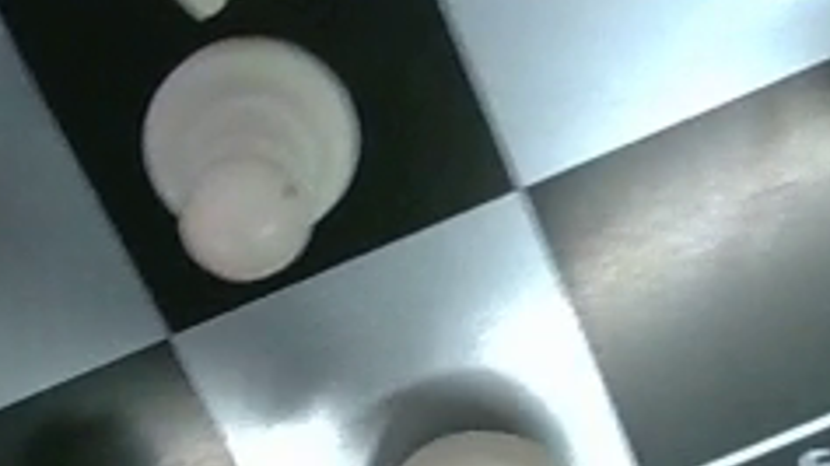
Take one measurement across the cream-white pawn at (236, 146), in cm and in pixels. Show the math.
True size ≈ 1.5 cm
Edges: (158, 90), (326, 210)
Apparent size = √((326 − 158)² + (210 − 90)²) = 206 px
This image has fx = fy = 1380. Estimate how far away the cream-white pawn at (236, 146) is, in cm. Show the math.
Distance from the camera = focal length × true size ÷ apparent size = 1380 × 1.5 ÷ 206 = 10.0 cm
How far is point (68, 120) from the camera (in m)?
0.107
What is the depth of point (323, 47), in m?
0.106
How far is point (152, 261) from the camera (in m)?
0.112
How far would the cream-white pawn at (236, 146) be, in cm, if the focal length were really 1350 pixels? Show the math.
Distance from the camera = focal length × true size ÷ apparent size = 1350 × 1.5 ÷ 206 = 9.8 cm
